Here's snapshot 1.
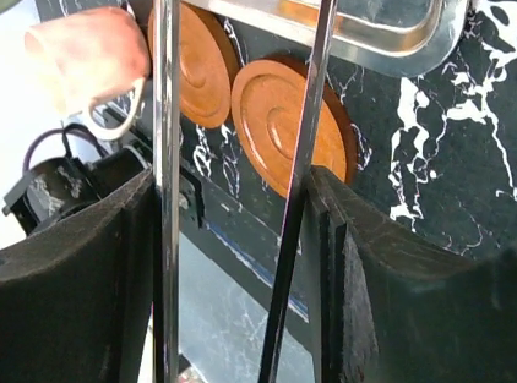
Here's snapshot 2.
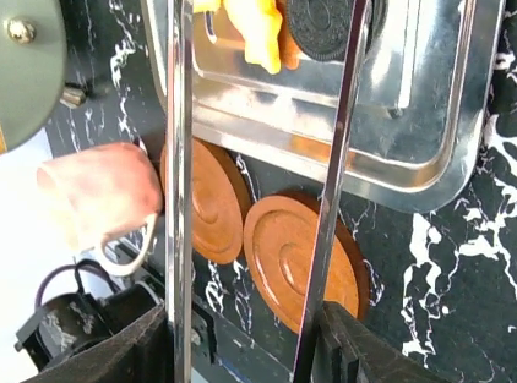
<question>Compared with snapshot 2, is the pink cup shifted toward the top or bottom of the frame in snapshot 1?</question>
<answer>top</answer>
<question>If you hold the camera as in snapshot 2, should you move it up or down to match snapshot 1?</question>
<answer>down</answer>
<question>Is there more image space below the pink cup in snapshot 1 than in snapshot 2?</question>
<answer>yes</answer>
